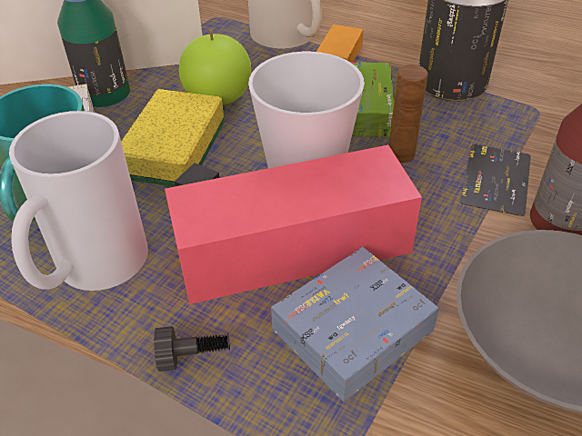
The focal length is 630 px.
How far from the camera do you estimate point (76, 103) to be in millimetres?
519

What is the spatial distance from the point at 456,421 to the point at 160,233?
0.270 metres

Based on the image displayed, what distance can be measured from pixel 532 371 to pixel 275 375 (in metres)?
0.171

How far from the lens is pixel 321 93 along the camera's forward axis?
0.548 meters

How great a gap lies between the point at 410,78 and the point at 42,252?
1.086ft

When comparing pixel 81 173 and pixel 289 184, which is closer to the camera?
pixel 81 173

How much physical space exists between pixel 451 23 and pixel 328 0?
26.7cm

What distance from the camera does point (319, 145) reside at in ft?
1.623

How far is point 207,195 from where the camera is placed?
464 millimetres

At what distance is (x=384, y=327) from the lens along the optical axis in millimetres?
417

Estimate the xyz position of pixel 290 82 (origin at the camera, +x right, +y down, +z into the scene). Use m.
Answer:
(0.000, -0.117, 0.543)

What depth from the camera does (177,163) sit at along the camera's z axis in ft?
1.770

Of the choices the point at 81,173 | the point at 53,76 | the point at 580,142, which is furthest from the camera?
the point at 53,76

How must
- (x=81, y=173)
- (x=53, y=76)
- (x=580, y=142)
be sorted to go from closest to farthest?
1. (x=81, y=173)
2. (x=580, y=142)
3. (x=53, y=76)

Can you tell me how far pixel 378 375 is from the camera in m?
0.423

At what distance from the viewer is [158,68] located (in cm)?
70.3

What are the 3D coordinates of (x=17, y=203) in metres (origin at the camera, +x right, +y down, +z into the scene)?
(-0.231, -0.012, 0.534)

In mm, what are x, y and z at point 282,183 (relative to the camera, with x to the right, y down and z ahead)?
(-6, -26, 472)

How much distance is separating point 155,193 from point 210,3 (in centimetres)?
36.5

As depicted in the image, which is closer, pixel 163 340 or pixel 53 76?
pixel 163 340

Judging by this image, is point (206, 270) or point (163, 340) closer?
point (163, 340)

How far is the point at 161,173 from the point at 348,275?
0.663 feet

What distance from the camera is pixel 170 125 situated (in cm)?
57.5
